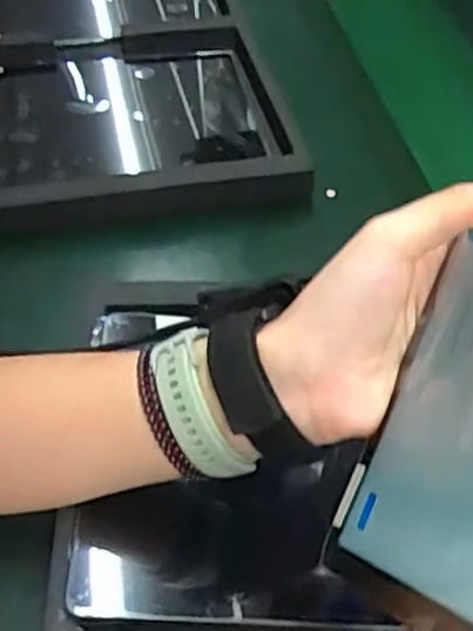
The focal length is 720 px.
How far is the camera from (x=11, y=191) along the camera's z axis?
1.629 ft

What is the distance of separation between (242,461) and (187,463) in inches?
0.89

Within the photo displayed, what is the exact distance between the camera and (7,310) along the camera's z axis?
19.80 inches

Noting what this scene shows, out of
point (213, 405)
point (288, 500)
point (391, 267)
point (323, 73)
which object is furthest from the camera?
point (323, 73)

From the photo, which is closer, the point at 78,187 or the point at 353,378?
the point at 353,378

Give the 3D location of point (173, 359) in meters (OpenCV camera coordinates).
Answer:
(-0.026, 0.018, 0.294)

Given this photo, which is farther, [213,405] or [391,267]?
[213,405]

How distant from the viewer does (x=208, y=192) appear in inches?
20.37

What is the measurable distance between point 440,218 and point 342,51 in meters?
0.52

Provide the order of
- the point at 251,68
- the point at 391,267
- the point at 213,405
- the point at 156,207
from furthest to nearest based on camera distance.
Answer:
the point at 251,68, the point at 156,207, the point at 213,405, the point at 391,267

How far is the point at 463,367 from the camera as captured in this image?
9.80 inches

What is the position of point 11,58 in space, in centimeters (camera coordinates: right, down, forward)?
(-19.5, -22.3, 60.2)

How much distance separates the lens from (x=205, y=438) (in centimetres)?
28.7

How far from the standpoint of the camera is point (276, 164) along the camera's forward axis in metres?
0.53

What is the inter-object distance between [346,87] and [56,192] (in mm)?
354

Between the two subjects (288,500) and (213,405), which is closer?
(213,405)

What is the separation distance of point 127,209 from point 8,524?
0.23 meters

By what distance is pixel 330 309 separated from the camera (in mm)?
267

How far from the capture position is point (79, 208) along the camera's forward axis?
503mm

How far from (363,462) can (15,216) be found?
1.054 ft

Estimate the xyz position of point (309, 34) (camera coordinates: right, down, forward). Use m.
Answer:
(0.077, -0.295, 0.733)

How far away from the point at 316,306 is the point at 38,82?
43.9 centimetres

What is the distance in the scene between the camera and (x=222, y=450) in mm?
290
